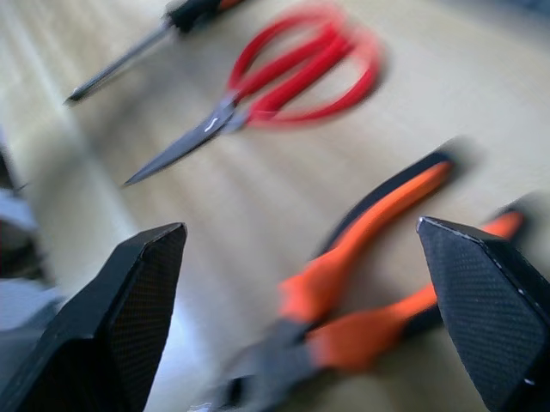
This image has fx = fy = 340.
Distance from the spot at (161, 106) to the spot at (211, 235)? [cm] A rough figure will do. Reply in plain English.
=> They're about 12 cm apart.
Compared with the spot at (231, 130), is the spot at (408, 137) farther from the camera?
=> no
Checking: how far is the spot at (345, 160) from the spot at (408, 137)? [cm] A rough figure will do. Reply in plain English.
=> approx 3 cm
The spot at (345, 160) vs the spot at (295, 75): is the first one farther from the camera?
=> no
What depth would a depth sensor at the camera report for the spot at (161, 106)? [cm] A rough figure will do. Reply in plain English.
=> The depth is 24 cm.
